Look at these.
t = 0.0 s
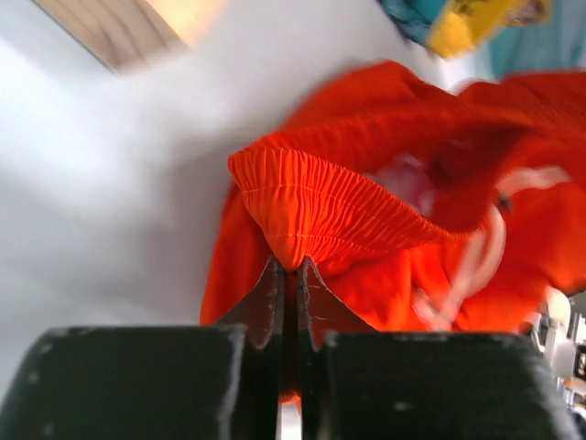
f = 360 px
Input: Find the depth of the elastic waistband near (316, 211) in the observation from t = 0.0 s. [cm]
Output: 13.8 cm
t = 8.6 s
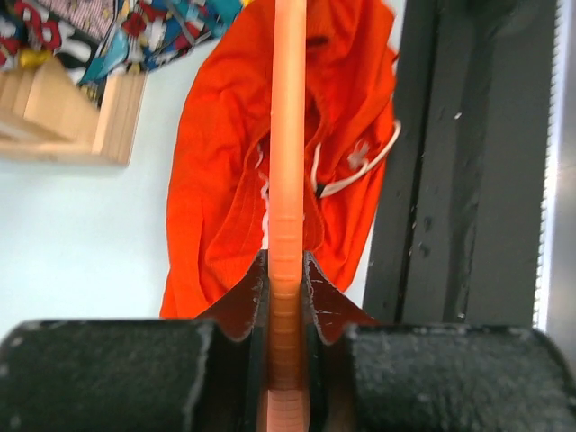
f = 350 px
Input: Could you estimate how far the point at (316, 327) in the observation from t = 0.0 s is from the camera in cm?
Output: 7.7 cm
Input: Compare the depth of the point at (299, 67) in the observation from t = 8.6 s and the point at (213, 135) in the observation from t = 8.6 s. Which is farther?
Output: the point at (213, 135) in the observation from t = 8.6 s
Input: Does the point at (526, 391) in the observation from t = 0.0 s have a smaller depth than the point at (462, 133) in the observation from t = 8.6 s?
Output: yep
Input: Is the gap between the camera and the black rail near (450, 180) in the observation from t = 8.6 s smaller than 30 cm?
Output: nope
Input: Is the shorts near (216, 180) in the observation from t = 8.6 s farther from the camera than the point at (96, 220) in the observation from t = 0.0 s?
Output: yep
